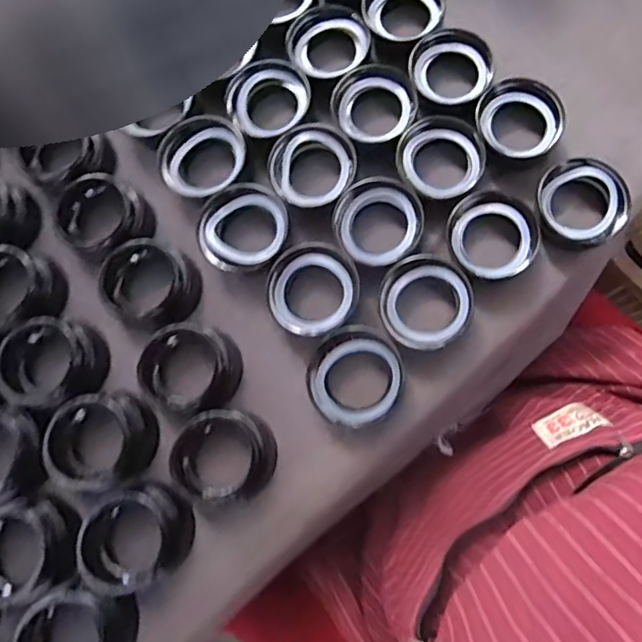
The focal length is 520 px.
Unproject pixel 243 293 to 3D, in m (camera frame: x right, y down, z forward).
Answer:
(-0.055, -0.024, 0.426)

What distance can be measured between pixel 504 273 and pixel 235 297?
209 millimetres

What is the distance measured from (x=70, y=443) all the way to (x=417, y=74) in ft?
1.25

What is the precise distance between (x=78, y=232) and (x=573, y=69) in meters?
0.43

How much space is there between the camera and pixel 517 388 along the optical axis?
0.48 meters

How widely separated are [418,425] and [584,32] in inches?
14.52

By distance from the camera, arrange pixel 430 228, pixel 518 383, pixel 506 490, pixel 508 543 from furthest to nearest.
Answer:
pixel 518 383 > pixel 430 228 > pixel 506 490 > pixel 508 543

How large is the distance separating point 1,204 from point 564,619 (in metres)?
0.48

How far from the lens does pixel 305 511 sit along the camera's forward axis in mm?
393

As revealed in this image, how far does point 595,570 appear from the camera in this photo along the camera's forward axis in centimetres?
23.6

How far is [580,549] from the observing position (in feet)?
0.82

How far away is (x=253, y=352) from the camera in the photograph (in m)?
0.42

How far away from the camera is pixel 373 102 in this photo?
424mm

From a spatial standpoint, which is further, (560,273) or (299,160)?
(299,160)

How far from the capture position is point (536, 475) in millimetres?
358

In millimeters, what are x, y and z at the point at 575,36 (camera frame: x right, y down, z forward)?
(225, -252, 409)

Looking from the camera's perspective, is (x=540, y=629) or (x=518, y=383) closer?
(x=540, y=629)

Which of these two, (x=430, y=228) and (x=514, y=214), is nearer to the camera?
(x=514, y=214)

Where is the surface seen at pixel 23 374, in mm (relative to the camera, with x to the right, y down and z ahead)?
(-212, 36, 439)

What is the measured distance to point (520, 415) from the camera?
0.44 m

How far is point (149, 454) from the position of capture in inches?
16.68

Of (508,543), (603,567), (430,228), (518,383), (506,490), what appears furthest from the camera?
(518,383)

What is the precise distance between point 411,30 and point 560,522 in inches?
15.45
